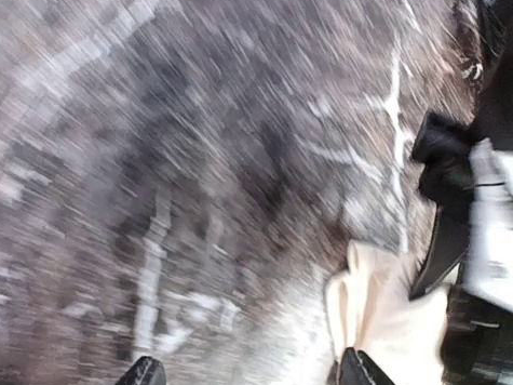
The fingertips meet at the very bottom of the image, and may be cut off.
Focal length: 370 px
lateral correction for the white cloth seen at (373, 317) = Right
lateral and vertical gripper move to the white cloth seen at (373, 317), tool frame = 7.7 centimetres right, then 8.0 centimetres down
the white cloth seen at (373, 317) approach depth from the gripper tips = 9.5 centimetres
